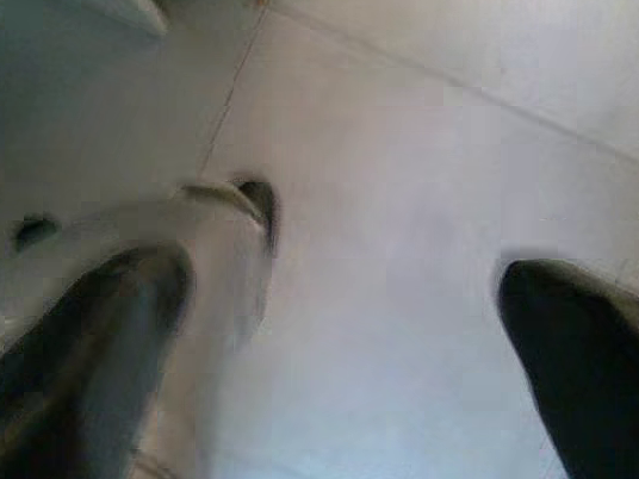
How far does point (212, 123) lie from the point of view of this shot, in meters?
0.560 meters
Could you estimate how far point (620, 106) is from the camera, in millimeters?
600 millimeters
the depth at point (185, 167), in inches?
22.3 inches
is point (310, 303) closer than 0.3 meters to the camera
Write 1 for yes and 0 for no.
0
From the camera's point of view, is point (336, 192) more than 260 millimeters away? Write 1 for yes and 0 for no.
1
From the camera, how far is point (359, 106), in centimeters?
57.3 centimeters
